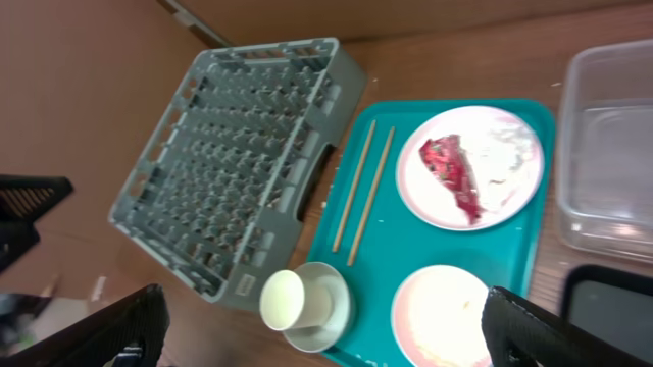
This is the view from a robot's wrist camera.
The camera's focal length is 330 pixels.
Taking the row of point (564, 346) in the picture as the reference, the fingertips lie above it.
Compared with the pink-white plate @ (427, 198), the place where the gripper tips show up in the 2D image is lower.
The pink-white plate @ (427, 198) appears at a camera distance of 474 mm.
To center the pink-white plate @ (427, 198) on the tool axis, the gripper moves 146 mm right and 147 mm down.
